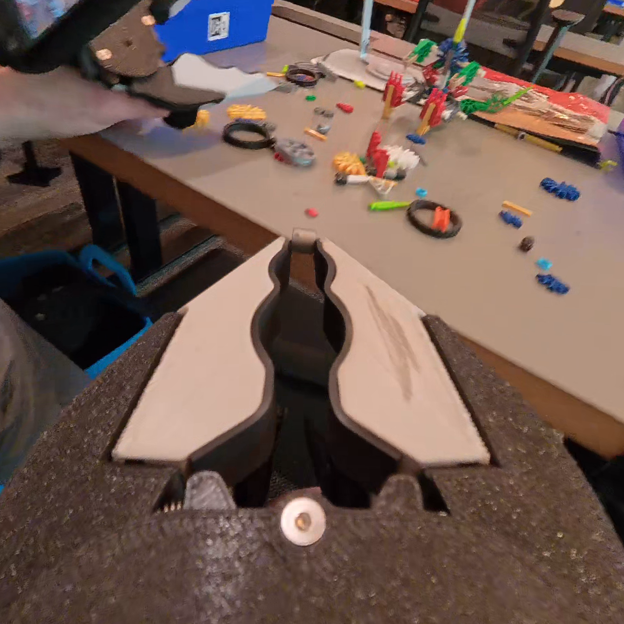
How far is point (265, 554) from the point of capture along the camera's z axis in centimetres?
5.1

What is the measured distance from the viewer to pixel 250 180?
29.1 cm

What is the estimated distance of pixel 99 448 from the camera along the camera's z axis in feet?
0.217

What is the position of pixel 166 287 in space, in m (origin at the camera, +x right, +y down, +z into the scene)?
(-0.446, -0.082, 1.134)

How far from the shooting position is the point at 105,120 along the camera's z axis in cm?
26.8

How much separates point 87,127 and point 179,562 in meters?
0.318

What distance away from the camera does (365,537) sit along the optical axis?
5.3cm

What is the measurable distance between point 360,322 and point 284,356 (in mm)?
934

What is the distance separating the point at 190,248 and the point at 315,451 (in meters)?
0.776

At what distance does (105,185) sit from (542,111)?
3.459ft

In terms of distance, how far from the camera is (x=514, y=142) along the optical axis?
18.05 inches

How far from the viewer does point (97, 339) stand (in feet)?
2.446

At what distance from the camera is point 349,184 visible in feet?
1.036

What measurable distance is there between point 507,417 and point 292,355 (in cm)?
96.5

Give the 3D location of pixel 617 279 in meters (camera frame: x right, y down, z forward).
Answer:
(0.237, -0.027, 0.293)

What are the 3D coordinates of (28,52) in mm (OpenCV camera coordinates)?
(-163, -150, 201)

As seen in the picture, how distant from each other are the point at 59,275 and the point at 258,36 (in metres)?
0.613

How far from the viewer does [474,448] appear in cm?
6.8
